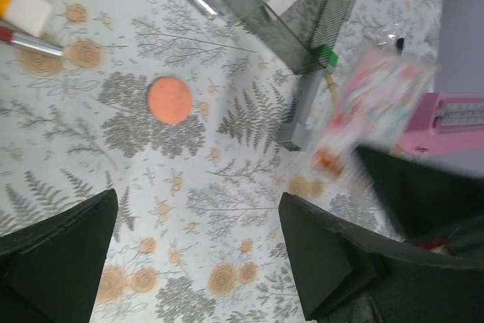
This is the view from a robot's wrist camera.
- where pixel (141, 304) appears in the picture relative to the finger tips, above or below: below
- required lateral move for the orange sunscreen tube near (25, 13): left
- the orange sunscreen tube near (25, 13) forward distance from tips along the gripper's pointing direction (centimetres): 17.7
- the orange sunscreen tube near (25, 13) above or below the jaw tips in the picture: above
